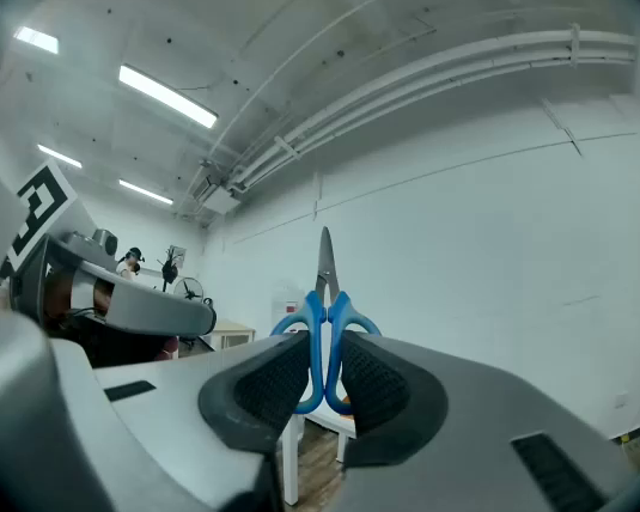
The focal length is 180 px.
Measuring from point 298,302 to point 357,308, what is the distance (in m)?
0.60

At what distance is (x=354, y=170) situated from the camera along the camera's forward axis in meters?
1.80

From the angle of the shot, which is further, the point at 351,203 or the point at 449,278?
the point at 351,203

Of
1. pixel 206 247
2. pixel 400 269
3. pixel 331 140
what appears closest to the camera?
pixel 400 269

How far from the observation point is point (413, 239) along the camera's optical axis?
4.153ft

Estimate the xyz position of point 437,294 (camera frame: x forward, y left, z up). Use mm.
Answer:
(1075, -780, -271)

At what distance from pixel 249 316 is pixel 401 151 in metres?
2.71

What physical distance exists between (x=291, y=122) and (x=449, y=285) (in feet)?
8.69

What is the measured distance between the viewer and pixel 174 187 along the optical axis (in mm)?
3284

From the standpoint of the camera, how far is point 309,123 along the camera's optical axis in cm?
150.5

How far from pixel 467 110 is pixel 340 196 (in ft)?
5.12

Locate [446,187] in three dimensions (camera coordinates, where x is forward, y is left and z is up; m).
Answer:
(1.158, -0.980, 0.519)

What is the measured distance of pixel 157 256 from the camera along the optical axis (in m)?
3.55

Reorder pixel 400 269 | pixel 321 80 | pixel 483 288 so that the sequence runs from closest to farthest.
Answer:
pixel 483 288 → pixel 400 269 → pixel 321 80

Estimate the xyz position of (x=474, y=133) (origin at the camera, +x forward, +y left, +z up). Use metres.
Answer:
(1.041, -1.317, 1.022)

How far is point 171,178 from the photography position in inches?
120.11

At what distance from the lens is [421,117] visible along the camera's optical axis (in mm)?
1395

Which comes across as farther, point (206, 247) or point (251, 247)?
point (206, 247)

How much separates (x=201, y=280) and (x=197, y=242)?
1.13 m

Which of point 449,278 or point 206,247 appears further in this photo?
point 206,247

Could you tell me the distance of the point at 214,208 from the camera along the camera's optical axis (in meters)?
3.25

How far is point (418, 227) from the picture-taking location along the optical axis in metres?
1.26

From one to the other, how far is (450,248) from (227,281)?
325.0 centimetres
